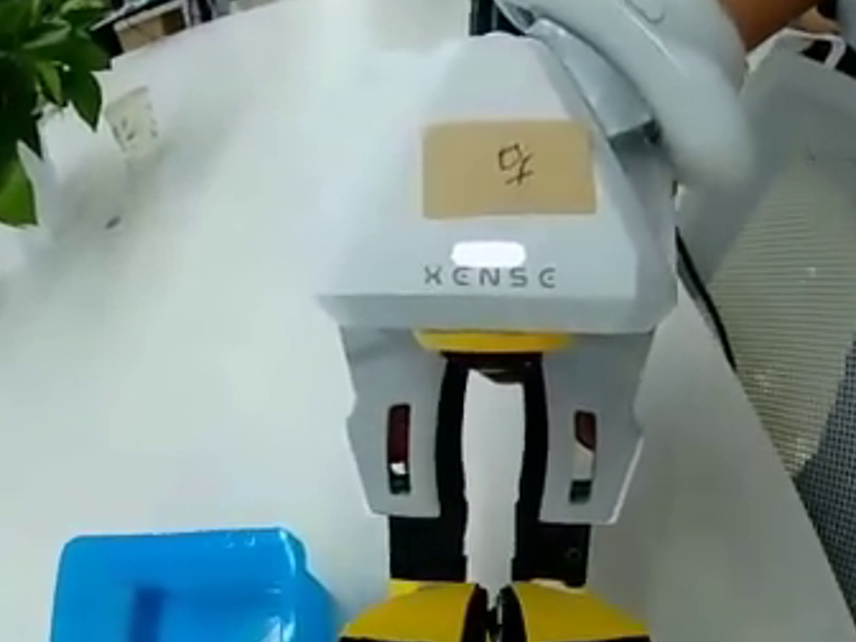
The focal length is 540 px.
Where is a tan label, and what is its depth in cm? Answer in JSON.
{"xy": [505, 166], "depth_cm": 7.9}
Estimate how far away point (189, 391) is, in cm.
29.5
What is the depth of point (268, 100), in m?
0.620
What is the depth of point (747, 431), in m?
0.256
